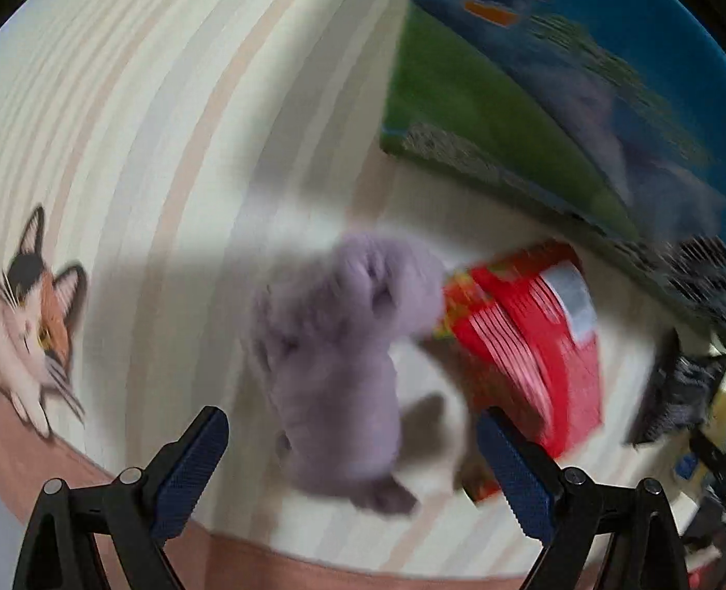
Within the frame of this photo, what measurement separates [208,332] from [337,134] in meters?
0.103

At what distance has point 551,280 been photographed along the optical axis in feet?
0.370

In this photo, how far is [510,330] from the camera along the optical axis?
0.358ft

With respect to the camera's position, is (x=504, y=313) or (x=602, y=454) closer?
(x=504, y=313)

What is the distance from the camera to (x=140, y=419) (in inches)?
5.07

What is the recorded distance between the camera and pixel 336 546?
138mm

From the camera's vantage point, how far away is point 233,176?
0.123 m

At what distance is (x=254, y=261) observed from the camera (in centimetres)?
12.6

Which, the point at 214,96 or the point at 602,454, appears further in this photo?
the point at 602,454

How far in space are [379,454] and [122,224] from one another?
15.7cm

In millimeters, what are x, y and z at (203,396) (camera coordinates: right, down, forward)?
(-75, 47, 130)

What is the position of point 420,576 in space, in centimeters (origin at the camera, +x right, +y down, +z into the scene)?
(4.1, 18.4, 14.4)

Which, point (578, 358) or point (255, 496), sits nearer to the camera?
point (578, 358)

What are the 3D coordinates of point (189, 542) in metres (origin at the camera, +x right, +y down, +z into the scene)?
(-0.113, 0.161, 0.136)

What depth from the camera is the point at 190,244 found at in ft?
0.407

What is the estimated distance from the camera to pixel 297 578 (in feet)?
0.459

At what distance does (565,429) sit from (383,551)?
123mm

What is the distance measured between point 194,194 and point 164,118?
0.167ft

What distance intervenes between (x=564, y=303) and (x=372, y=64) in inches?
5.36

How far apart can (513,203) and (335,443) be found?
124 millimetres

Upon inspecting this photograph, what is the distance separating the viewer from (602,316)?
13.1 centimetres
